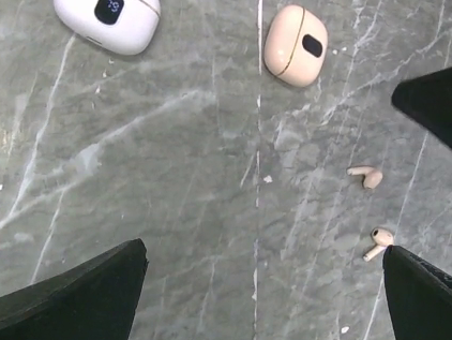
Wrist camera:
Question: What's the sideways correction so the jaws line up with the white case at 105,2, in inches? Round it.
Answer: Just about 4in to the left.

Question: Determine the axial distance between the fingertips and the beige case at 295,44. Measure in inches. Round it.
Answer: Estimated 7in.

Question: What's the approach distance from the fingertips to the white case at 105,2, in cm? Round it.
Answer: 14cm.

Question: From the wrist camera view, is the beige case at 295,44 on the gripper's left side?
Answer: No.

